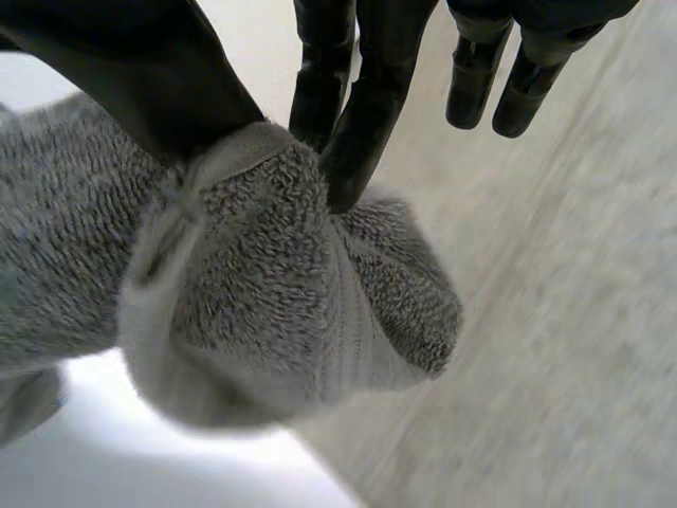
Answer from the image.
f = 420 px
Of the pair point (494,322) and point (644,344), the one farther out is point (494,322).
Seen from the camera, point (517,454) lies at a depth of 0.56 m.
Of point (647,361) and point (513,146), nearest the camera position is point (647,361).
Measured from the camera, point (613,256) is 0.57 m away.
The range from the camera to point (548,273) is 0.61 m.
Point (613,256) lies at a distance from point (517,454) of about 0.30 m.
